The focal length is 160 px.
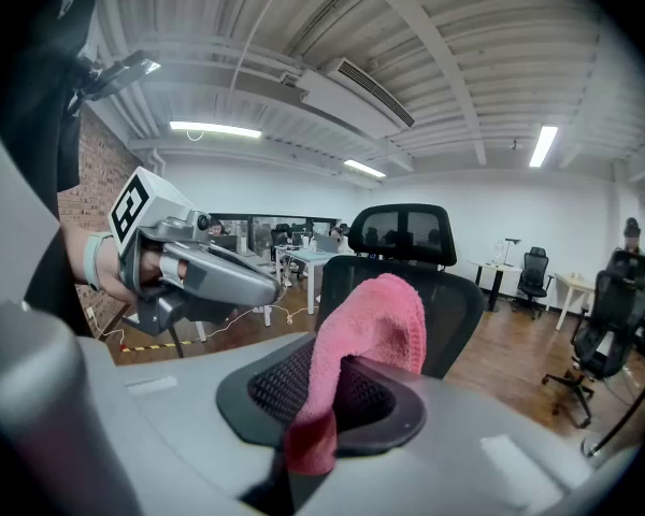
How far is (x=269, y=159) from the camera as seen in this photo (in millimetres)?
2722

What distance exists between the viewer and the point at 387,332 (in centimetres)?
9.1

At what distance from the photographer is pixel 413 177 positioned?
11.403 feet

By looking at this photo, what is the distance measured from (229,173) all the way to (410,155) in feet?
13.254

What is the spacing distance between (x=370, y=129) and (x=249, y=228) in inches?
118.81

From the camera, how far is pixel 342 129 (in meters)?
2.067

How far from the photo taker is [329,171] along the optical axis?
351.8 cm

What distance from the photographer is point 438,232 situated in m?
0.348

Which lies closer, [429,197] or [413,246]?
[413,246]

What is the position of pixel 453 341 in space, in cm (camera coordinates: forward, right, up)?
(28.9, 30.0, -19.4)

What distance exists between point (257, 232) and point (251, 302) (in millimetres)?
3775

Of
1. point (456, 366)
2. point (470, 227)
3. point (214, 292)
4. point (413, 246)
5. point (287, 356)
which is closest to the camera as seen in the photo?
point (287, 356)

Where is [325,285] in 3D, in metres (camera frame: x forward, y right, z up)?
(0.600, 0.010, -0.102)

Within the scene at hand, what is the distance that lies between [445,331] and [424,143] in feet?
12.162

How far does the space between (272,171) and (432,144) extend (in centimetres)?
342.2

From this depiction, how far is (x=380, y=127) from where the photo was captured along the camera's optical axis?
6.220 ft

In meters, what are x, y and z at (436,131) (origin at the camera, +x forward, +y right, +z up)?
(1.985, 1.946, 2.161)

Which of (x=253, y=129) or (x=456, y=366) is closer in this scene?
(x=456, y=366)

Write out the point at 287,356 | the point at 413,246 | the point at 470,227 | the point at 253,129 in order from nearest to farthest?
1. the point at 287,356
2. the point at 413,246
3. the point at 253,129
4. the point at 470,227

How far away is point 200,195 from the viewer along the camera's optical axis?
2.615 meters

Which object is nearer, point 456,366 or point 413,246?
point 413,246

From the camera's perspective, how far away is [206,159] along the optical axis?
2.507m

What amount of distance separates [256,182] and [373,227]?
3.468 m
